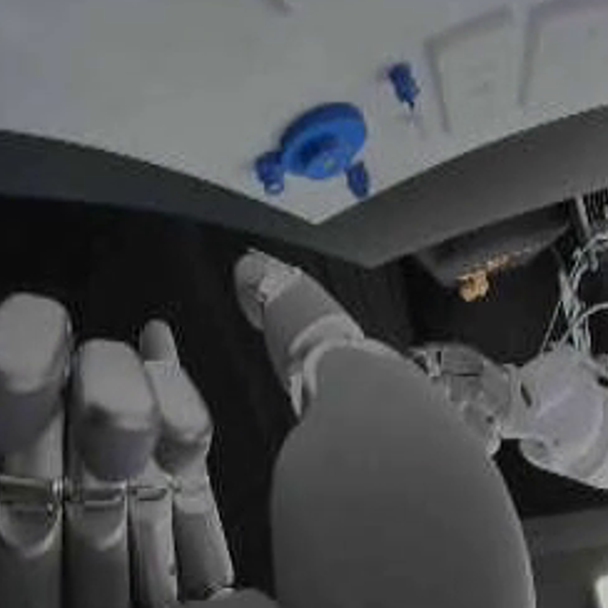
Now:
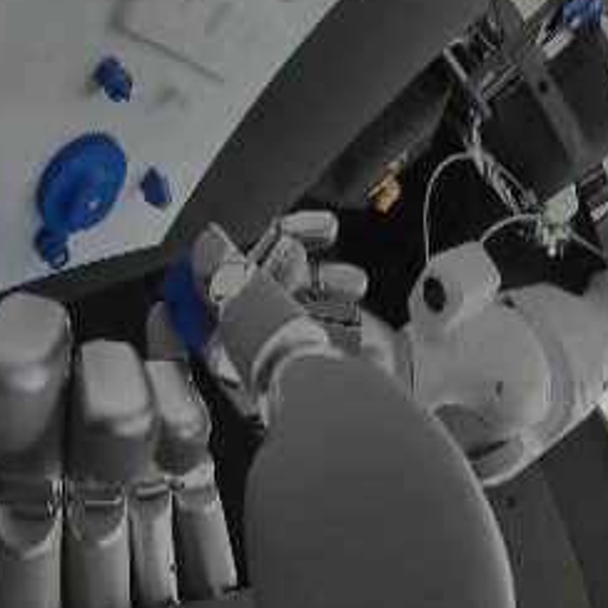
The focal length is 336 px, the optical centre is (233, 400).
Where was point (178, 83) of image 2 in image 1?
[426, 113]
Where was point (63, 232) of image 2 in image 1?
[286, 169]
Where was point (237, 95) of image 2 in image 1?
[445, 148]
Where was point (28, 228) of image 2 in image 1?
[260, 145]
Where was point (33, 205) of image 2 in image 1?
[278, 132]
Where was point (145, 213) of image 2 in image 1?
[329, 194]
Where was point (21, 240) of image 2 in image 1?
[248, 151]
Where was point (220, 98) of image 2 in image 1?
[438, 142]
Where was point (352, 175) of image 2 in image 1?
[455, 254]
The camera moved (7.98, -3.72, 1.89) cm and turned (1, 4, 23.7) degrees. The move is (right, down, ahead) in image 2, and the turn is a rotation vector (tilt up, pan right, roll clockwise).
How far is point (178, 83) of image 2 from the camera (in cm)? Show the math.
Same point in image 1: (426, 113)
Lens distortion: too large to triangulate
Depth ≈ 17.2 cm
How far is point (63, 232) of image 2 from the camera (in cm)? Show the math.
Same point in image 1: (286, 169)
Lens distortion: too large to triangulate
Depth ≈ 19.0 cm
